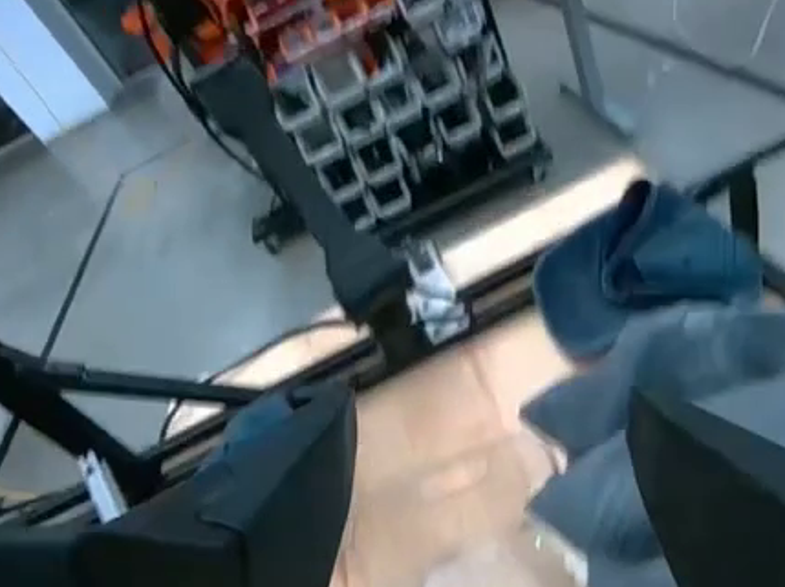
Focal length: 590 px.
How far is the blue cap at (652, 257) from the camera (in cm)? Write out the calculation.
Real size: about 21.5 cm
Edge pixels: (535, 299), (731, 229)
Size in pixels = sqrt((731 - 535)^2 + (299 - 229)^2) = 208 px
Distance = focal length * real size / size in pixels = 590 * 21.5 / 208 = 61.0 cm
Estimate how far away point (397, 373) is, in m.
0.718
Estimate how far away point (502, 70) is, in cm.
215.0
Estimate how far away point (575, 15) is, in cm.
234.0
